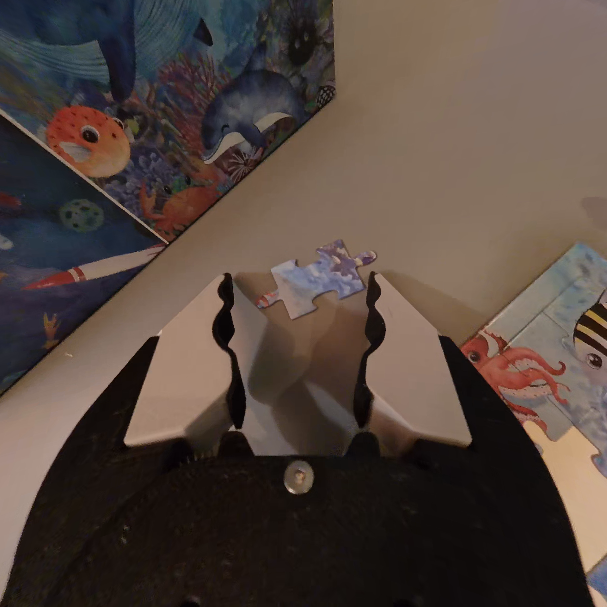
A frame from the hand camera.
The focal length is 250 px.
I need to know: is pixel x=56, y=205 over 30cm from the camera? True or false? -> false
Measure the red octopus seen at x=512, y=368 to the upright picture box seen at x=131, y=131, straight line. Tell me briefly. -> About 21.8cm.
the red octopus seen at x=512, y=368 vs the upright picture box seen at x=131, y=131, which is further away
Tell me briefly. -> Probably the red octopus.
